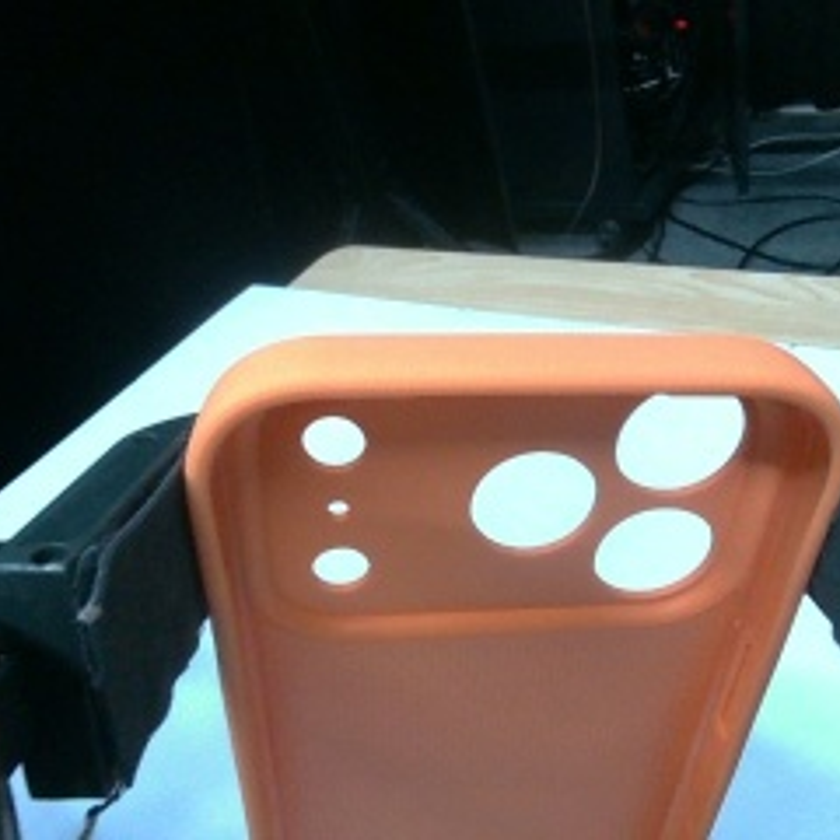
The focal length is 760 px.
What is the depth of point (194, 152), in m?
1.26
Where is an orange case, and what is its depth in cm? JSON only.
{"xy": [477, 694], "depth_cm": 10.2}
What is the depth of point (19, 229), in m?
1.02
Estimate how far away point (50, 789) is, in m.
0.07
